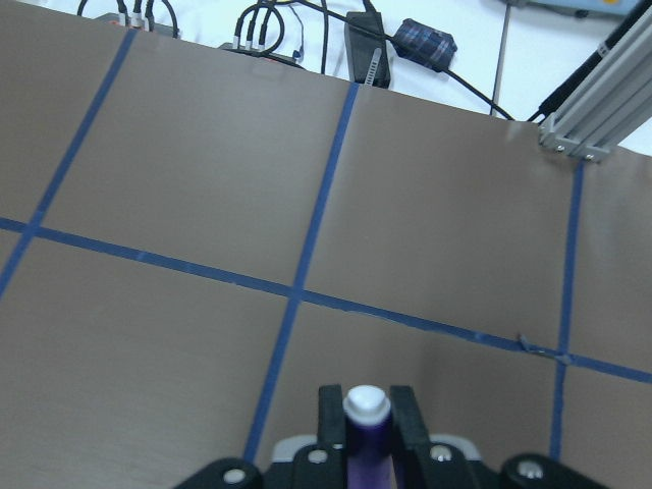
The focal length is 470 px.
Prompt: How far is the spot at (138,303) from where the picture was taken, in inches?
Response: It's 16.0 inches away.

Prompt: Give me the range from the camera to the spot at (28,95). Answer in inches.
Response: Around 18.3 inches.

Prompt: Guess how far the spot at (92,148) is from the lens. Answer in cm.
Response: Roughly 45.0 centimetres.

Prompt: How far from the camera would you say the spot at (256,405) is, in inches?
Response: It's 15.1 inches away.

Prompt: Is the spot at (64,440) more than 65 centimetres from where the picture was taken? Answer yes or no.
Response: No.

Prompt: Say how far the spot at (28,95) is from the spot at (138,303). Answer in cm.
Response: My estimate is 24.6 centimetres.

